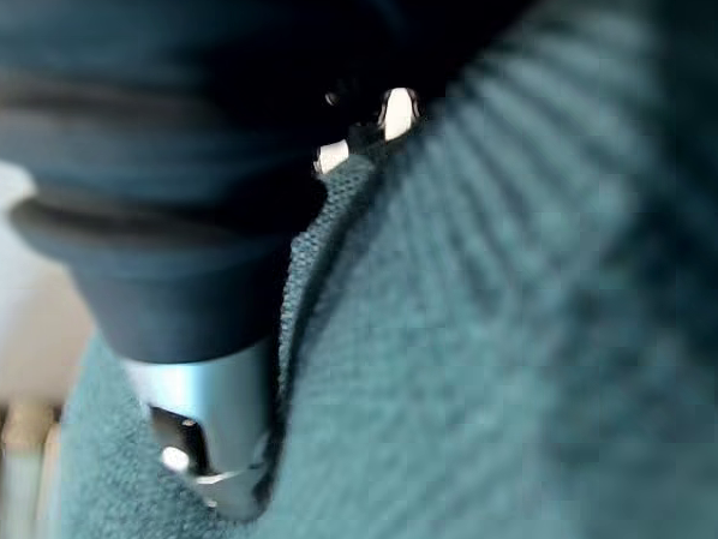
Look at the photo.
Looking at this photo, what's the depth of the point at (141, 475)? -> 9.9 centimeters
Calculate the distance from the point at (343, 216) to the point at (532, 58). -> 4.2 centimeters
Find the depth of the point at (219, 521). -> 8.5 centimeters
More than 10 centimeters between the camera and the point at (532, 58)? True or false? -> false
Is the point at (653, 517) further back in the scene than the point at (343, 216)? True or false? -> false
What is the depth value of the point at (678, 423)? -> 3.4 centimeters
I want to know how far the point at (65, 261) is from the camera. -> 6.2 centimeters
Estimate, in the real 3D scene, the distance from the point at (653, 517) to the point at (141, 475). -> 11.3 centimeters
